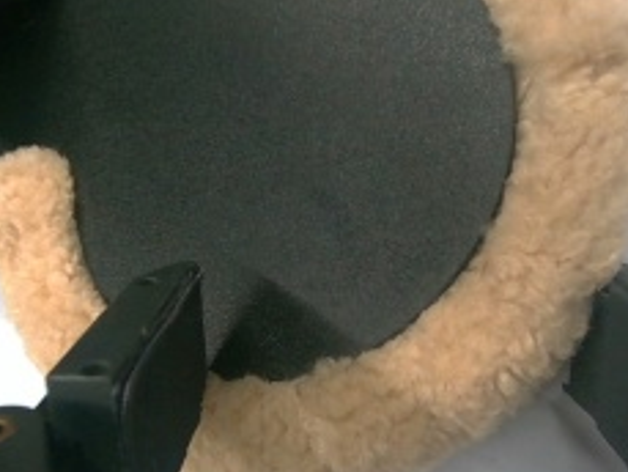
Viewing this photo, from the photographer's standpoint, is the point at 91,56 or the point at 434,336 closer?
the point at 434,336

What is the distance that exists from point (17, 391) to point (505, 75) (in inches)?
5.61

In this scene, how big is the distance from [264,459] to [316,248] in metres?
0.034

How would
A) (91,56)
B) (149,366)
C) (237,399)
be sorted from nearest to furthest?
(149,366)
(237,399)
(91,56)

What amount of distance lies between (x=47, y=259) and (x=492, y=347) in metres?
0.080

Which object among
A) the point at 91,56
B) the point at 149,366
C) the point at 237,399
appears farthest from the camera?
the point at 91,56

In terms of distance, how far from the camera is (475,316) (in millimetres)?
87

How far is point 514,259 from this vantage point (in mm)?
86

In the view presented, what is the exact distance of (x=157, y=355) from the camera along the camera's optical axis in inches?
2.94

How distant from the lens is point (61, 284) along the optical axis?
0.110 meters

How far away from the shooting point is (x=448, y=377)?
86mm

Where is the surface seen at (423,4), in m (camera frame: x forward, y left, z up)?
(0.094, -0.017, 0.036)

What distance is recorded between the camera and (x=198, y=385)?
0.092 m

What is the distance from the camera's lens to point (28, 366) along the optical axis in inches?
6.26

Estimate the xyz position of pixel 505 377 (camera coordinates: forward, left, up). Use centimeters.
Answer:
(8.5, -2.8, -2.0)

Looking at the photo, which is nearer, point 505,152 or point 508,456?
point 505,152

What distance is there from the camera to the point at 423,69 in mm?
93

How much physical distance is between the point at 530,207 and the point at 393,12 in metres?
0.038

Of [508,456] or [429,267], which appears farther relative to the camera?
[508,456]

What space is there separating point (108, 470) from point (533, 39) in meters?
0.080

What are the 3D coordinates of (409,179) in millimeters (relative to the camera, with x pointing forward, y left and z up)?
(93, -15, 9)

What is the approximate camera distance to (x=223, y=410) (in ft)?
0.321

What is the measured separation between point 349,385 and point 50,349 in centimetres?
5.6
